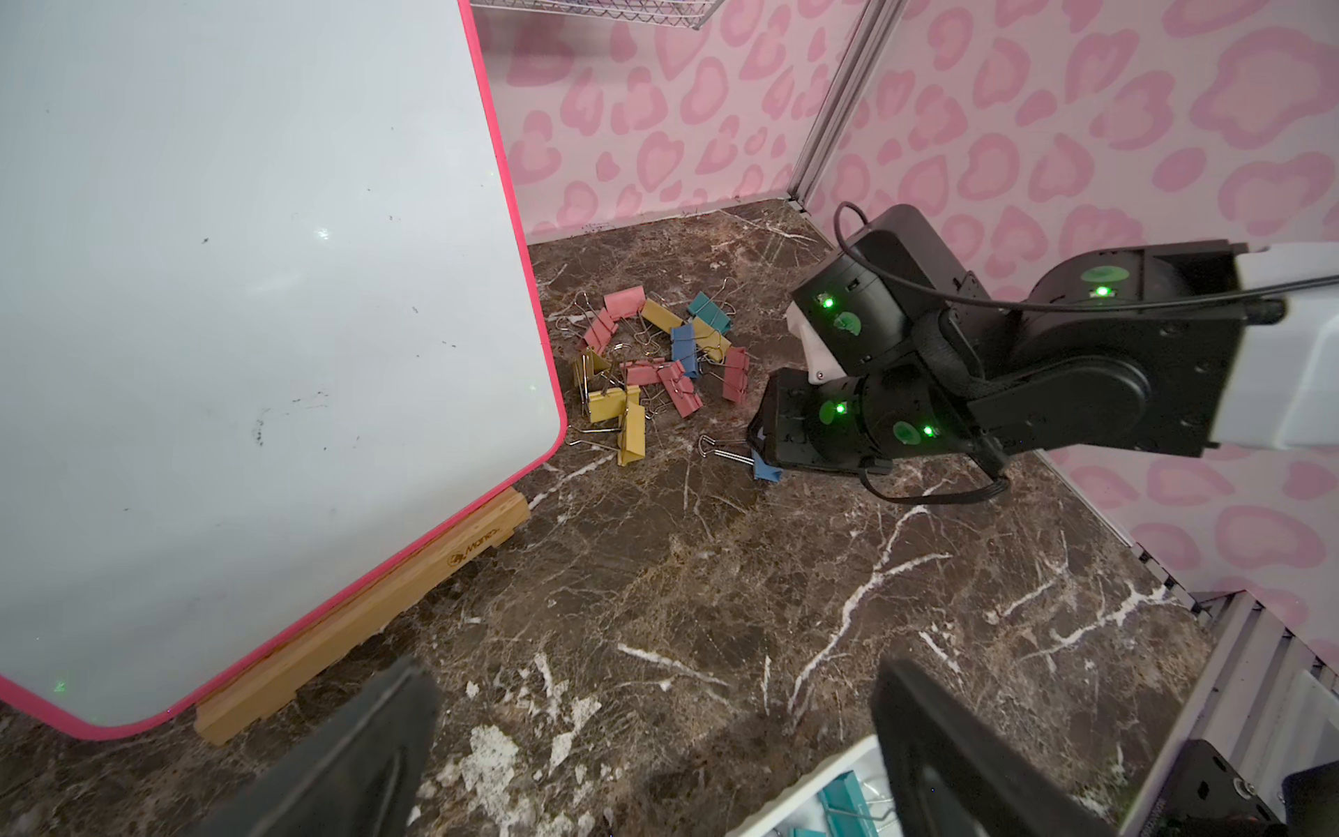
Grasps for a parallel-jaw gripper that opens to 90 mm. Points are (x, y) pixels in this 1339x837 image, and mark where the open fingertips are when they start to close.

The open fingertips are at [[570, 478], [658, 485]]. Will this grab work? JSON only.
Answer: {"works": false, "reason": "misses"}

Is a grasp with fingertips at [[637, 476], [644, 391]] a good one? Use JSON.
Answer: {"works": true}

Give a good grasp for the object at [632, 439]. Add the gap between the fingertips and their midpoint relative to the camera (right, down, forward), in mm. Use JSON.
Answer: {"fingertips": [[609, 430], [652, 429]], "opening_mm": 41, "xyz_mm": [-22, 12, 438]}

